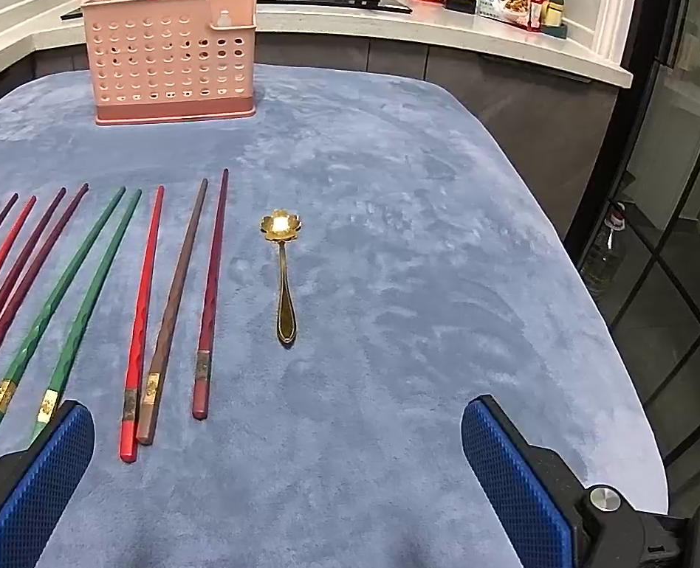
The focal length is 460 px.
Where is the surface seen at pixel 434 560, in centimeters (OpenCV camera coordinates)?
(4.2, 12.2, 17.5)

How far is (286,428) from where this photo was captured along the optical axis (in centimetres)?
21.5

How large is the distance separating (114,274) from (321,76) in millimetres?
464

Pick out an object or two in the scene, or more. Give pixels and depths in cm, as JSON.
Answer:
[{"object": "gold spoon", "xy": [284, 274], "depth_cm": 29.5}]

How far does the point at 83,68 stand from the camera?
2.365ft

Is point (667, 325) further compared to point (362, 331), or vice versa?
point (667, 325)

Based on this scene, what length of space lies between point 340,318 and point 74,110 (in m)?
0.445

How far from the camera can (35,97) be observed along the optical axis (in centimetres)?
49.5

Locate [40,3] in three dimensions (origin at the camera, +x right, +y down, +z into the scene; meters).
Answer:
(-0.758, -0.733, 0.805)

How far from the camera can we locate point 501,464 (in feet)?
0.311

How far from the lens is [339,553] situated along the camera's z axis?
17.3 centimetres

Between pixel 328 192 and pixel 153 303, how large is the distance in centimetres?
17.6

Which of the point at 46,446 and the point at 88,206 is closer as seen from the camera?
the point at 46,446

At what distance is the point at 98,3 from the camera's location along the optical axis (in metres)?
0.341

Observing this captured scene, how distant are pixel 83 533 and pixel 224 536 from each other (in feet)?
0.212

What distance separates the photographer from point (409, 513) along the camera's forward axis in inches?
7.52

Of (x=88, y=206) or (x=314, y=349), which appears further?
(x=88, y=206)

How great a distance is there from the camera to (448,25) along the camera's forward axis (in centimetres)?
79.7
